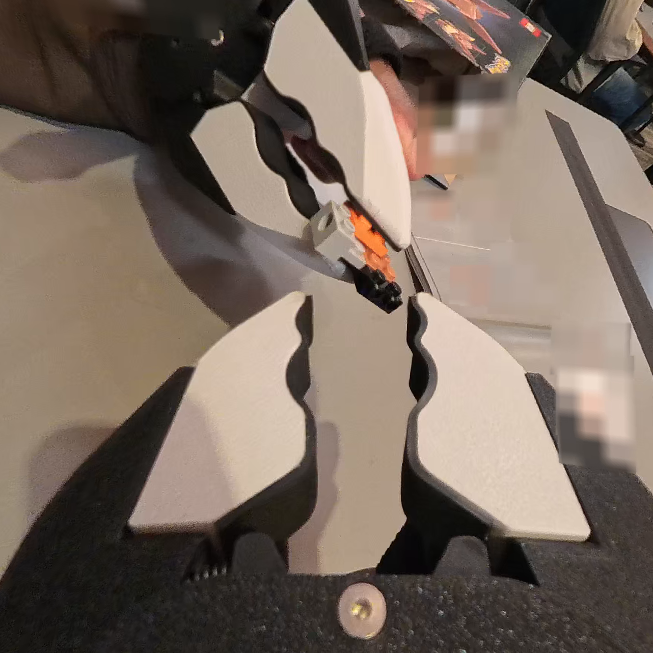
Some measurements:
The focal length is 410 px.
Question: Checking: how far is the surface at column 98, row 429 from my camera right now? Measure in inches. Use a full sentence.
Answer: Along the camera's viewing axis, the surface at column 98, row 429 is 7.8 inches out.

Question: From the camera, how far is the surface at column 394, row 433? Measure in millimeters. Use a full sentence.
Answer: The z-distance from the camera to the surface at column 394, row 433 is 247 millimeters.

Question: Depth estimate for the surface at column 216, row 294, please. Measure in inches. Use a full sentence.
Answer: The camera is separated from the surface at column 216, row 294 by 10.0 inches.

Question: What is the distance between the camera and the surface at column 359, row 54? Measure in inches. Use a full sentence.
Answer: The surface at column 359, row 54 lies at roughly 5.1 inches from the camera.

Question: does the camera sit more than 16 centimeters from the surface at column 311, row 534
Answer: Yes

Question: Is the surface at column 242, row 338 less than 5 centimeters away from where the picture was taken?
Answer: No

